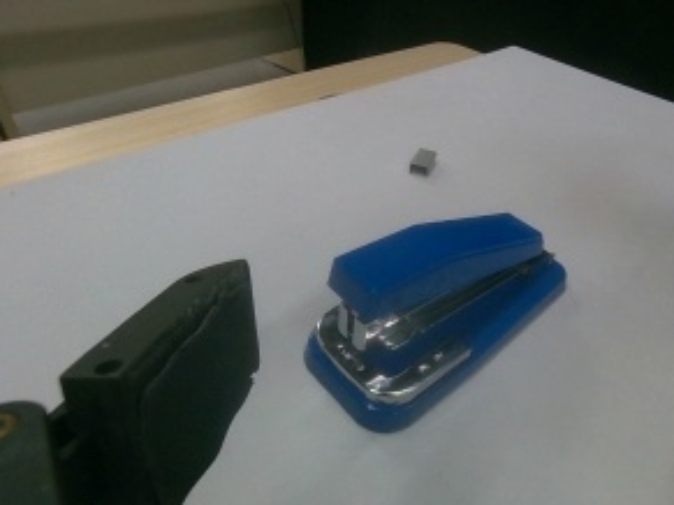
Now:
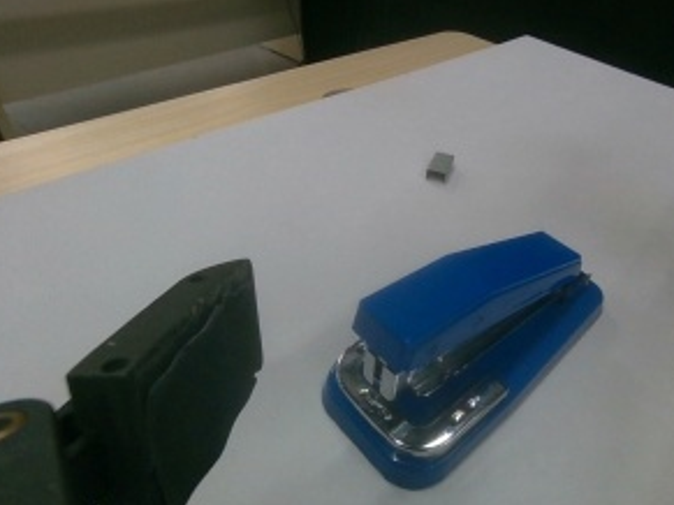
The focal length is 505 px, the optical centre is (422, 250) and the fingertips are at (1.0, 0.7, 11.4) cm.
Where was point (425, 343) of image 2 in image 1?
[390, 294]
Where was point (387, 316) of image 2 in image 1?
[357, 270]
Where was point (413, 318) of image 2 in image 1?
[379, 273]
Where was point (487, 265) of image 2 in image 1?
[450, 234]
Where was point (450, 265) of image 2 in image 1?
[416, 232]
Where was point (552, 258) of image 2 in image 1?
[514, 234]
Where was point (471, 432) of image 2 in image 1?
[436, 384]
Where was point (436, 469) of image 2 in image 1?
[403, 414]
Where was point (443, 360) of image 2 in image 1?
[410, 318]
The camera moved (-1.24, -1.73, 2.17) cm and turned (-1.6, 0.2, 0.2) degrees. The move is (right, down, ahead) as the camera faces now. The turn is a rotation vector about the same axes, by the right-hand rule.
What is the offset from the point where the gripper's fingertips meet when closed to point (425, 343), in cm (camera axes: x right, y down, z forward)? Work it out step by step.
Match in image 1: (390, 294)
Lens distortion: small
With the camera's turn undone = (390, 294) rotated by (1.6, -0.2, -0.2) degrees = (388, 280)
Shift in y = 280 - 343 = -63 px
Pixels from centre = 280 - 250 = 30 px
Depth = (focal length * move down - pixels from centre * move ahead) / shift = (505 * (-1.73) - 30 * 2.17) / (-63) = (-873.65 - 65.1) / (-63) = -938.75 / (-63) = 14.9 cm
Right of the camera = (x - centre x) * depth / focal length = (425 - 422) * 14.9 / 505 = 0.1 cm
Down from the camera = (y - centre y) * depth / focal length = (343 - 250) * 14.9 / 505 = 2.7 cm
From the fingertips = (right, down, depth) - fingertips = (0.1, 2.7, 14.9) - (1.0, 0.7, 11.4) = (-0.9, 2.0, 3.5) cm
If I closed now, would that point be between the fingertips? no
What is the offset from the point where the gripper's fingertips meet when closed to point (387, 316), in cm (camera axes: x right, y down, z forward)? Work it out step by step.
Match in image 1: (357, 270)
Lens distortion: small
With the camera's turn undone = (357, 270) rotated by (1.6, -0.2, -0.2) degrees = (355, 256)
Shift in y = 256 - 316 = -60 px
Pixels from centre = 256 - 250 = 6 px
Depth = (focal length * move down - pixels from centre * move ahead) / shift = (505 * (-1.73) - 6 * 2.17) / (-60) = (-873.65 - 13.02) / (-60) = -886.67 / (-60) = 14.8 cm
Right of the camera = (x - centre x) * depth / focal length = (387 - 422) * 14.8 / 505 = -1.0 cm
Down from the camera = (y - centre y) * depth / focal length = (316 - 250) * 14.8 / 505 = 1.9 cm
From the fingertips = (right, down, depth) - fingertips = (-1.0, 1.9, 14.8) - (1.0, 0.7, 11.4) = (-2.0, 1.2, 3.4) cm
If I closed now, would that point be between the fingertips? no
